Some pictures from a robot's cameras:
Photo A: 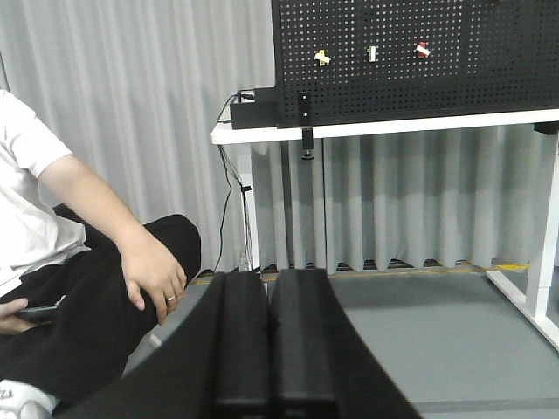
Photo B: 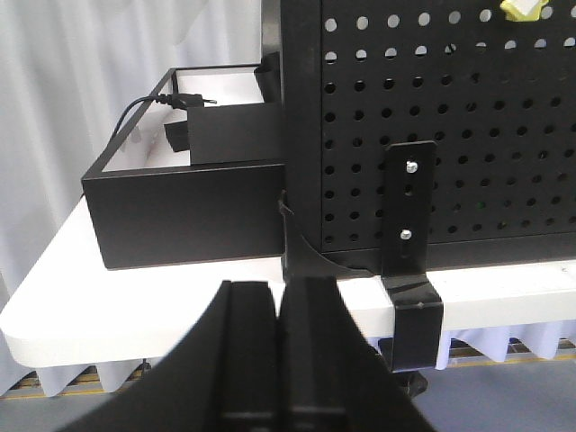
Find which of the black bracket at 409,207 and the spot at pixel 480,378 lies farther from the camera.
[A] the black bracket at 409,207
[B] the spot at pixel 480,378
[B] the spot at pixel 480,378
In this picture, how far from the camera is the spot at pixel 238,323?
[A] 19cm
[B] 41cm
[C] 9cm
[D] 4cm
[C] 9cm
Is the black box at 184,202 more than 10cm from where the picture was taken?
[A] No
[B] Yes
[B] Yes
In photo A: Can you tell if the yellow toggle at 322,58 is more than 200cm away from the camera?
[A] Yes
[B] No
[B] No
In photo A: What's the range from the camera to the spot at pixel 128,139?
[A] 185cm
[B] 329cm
[A] 185cm
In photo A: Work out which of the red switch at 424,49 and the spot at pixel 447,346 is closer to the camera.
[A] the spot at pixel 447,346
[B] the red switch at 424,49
[B] the red switch at 424,49
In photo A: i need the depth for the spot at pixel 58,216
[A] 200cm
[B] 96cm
[B] 96cm
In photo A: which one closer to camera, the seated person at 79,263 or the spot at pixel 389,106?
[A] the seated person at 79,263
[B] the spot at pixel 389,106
[A] the seated person at 79,263
